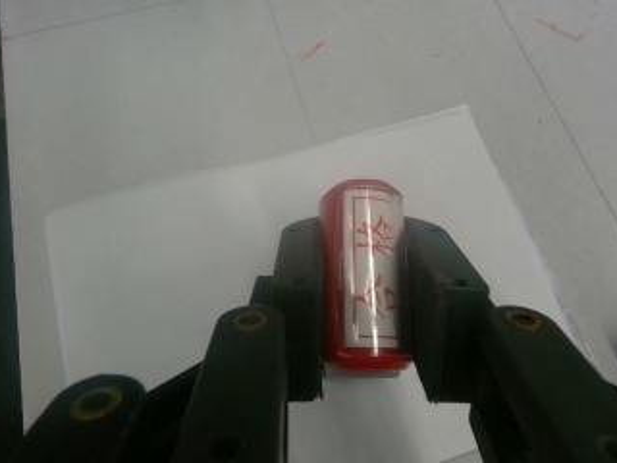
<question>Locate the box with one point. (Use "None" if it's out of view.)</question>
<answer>None</answer>
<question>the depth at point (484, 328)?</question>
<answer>2.8 inches.</answer>
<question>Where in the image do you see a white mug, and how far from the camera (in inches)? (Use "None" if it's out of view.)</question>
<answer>None</answer>
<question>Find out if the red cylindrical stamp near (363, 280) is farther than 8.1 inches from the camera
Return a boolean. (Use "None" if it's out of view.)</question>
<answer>false</answer>
